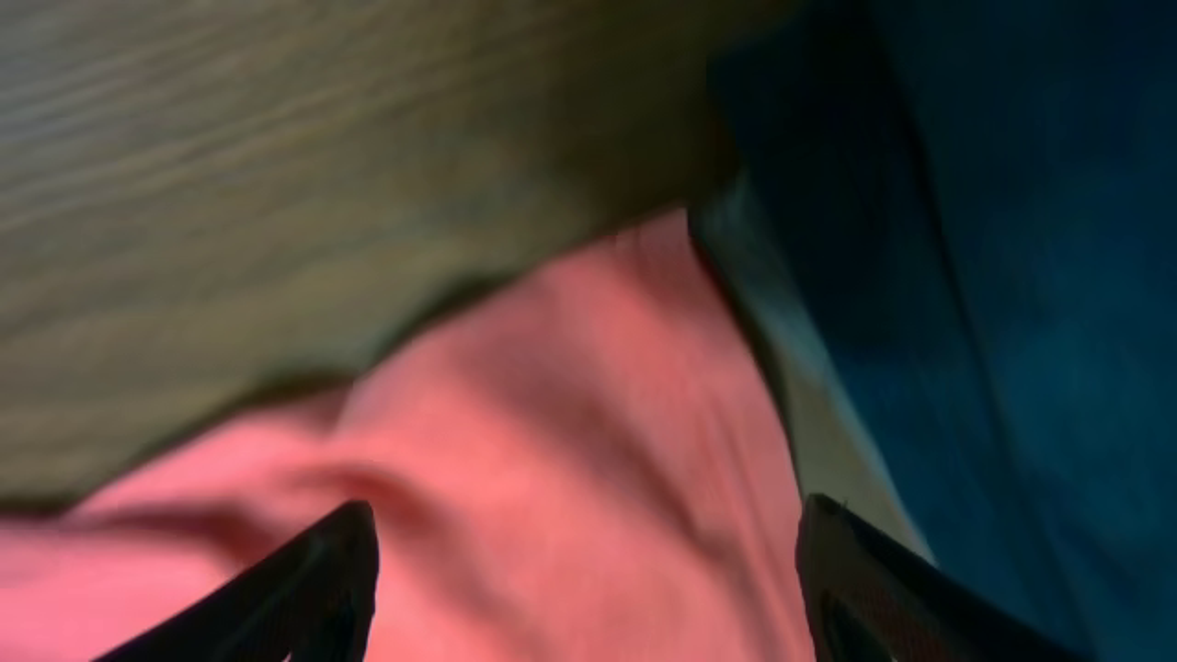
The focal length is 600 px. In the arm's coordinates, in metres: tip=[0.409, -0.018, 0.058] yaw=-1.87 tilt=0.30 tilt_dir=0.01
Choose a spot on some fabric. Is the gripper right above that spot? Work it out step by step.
Fabric: at (558, 444)
Going straight down, the gripper lands at: (606, 423)
Offset right in the image ≈ -0.012 m
Offset up in the image ≈ -0.007 m
Image right, in the arm's axes = (cos(yaw), sin(yaw)) = (cos(-1.87), sin(-1.87)) = (-0.295, -0.956)
Image up, in the arm's axes = (-sin(yaw), cos(yaw)) = (0.956, -0.295)
Move = offset right × image right + offset up × image up = -0.012 × (-0.295, -0.956) + (-0.007) × (0.956, -0.295) = (-0.003, 0.014) m
Goal = tip + move = (0.409, -0.018) + (-0.003, 0.014) = (0.406, -0.004) m
Distance to move = √((-0.003)² + 0.014²) = 0.014 m
Lined up (within 0.02 m)? 0.014 < 0.02, so yes
